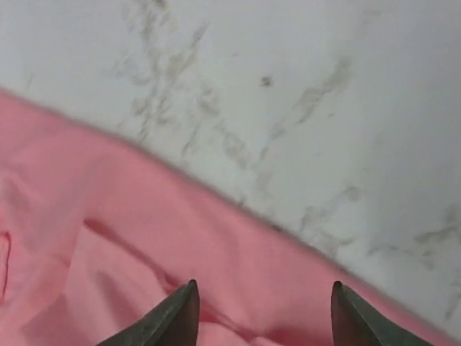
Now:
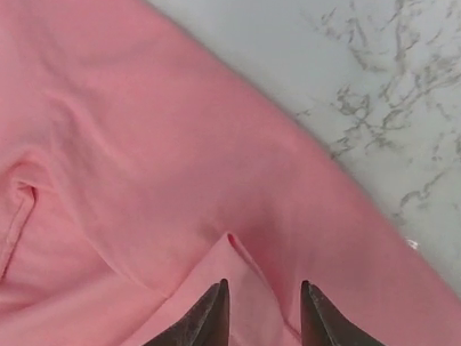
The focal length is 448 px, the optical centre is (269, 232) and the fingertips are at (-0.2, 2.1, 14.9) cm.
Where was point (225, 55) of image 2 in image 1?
[71, 114]
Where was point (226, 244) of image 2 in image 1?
[85, 228]
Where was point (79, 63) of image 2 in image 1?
[10, 151]
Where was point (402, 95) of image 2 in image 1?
[162, 89]
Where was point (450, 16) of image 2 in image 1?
[171, 31]
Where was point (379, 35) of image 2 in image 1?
[141, 62]
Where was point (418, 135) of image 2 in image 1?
[178, 108]
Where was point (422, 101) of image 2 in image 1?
[173, 86]
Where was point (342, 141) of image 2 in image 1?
[142, 131]
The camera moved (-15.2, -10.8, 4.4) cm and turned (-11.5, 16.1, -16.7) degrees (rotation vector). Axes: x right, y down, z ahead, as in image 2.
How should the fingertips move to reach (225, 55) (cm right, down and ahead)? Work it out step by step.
Match in image 1: (71, 114)
Lens distortion: small
With the camera's turn undone = (71, 114) rotated by (11.5, -16.1, 16.7) degrees = (-62, -114)
Parallax in x = -62 - 225 = -287 px
Pixels from centre = -62 - 269 = -331 px
Depth = (focal length · move right - pixels from centre · move ahead) / parallax = (448 · (-15.2) - (-331) · 4.4) / (-287) = (-6809.6 - (-1456.4)) / (-287) = -5353.2 / (-287) = 18.7 cm
Right of the camera = (x - centre x) · depth / focal length = (225 - 269) · 18.7 / 448 = -1.8 cm
Down from the camera = (y - centre y) · depth / focal length = (55 - 232) · 18.7 / 448 = -7.4 cm
Offset = (right, down, depth) - fingertips = (-1.8, -7.4, 18.7) - (-0.2, 2.1, 14.9) = (-1.6, -9.5, 3.8) cm
Is that point where the fingertips would close? no
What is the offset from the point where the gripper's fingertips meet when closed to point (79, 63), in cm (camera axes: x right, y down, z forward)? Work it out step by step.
Match in image 1: (10, 151)
Lens distortion: small
With the camera's turn undone = (10, 151) rotated by (11.5, -16.1, 16.7) degrees = (-166, -101)
Parallax in x = -166 - 79 = -245 px
Pixels from centre = -166 - 269 = -435 px
Depth = (focal length · move right - pixels from centre · move ahead) / parallax = (448 · (-15.2) - (-435) · 4.4) / (-245) = (-6809.6 - (-1914)) / (-245) = -4895.6 / (-245) = 20.0 cm
Right of the camera = (x - centre x) · depth / focal length = (79 - 269) · 20.0 / 448 = -8.5 cm
Down from the camera = (y - centre y) · depth / focal length = (63 - 232) · 20.0 / 448 = -7.5 cm
Offset = (right, down, depth) - fingertips = (-8.5, -7.5, 20.0) - (-0.2, 2.1, 14.9) = (-8.3, -9.6, 5.1) cm
Is that point where the fingertips would close? no
